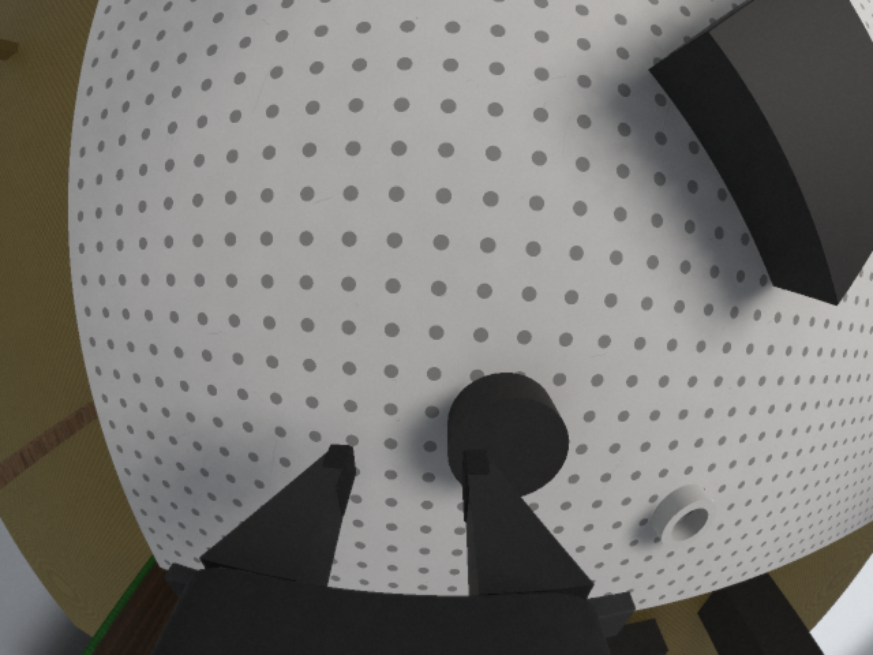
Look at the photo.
The horizontal and vertical correction to target pixel 433,279 is 0.6 cm right and 4.5 cm up.
Straight-line range from the fingertips to the box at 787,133: 21.5 cm.
Counting only the direction the gripper points, the cylinder is ahead of the jaw tips by 4.8 cm.
I need to move sideways to line up with the cylinder, and the move is 4.3 cm right.
The side-to-side move that centers the gripper on pixel 783,423 is 27.8 cm right.
